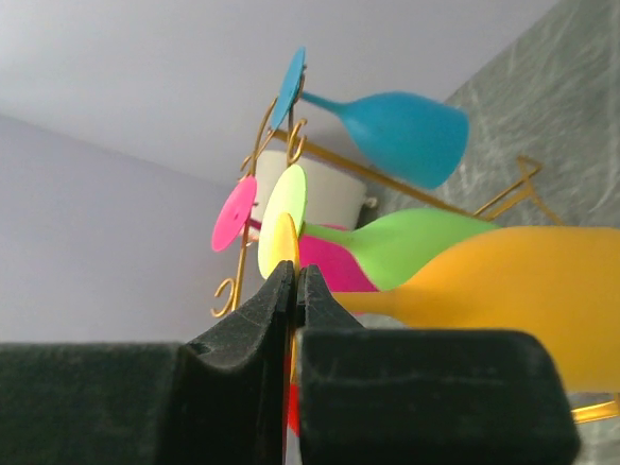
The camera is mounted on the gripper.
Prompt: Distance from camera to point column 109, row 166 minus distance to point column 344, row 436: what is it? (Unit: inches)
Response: Roughly 36.0 inches farther from the camera.

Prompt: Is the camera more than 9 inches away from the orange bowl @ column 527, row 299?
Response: Nope.

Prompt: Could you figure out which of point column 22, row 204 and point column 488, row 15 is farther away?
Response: Farther: point column 22, row 204

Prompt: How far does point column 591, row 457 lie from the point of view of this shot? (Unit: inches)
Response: 14.5 inches from the camera.

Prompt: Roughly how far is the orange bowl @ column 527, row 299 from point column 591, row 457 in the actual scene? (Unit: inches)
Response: That's roughly 12.1 inches.

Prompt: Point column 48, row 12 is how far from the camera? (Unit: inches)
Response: The depth is 25.6 inches.

